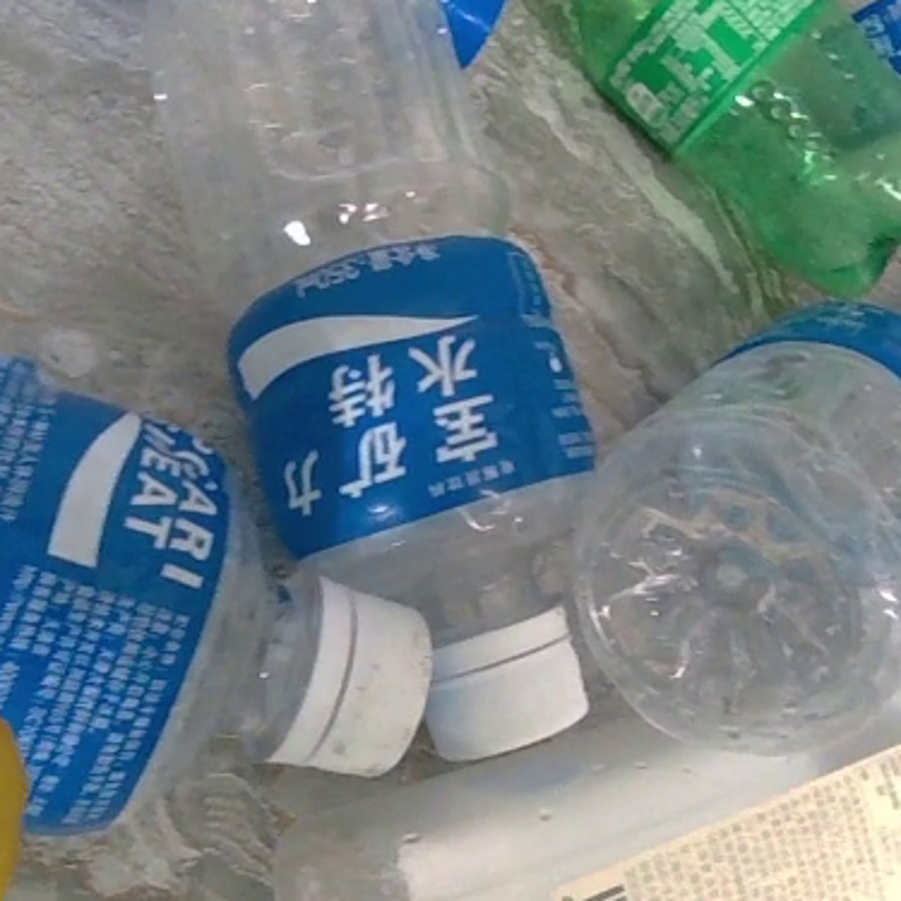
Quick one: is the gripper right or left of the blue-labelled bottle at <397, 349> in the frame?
right
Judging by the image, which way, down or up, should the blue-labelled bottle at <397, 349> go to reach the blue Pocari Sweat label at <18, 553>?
down
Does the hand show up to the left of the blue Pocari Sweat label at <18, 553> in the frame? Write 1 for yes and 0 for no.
0
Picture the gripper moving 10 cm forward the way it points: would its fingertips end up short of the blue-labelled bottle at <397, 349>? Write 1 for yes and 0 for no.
0
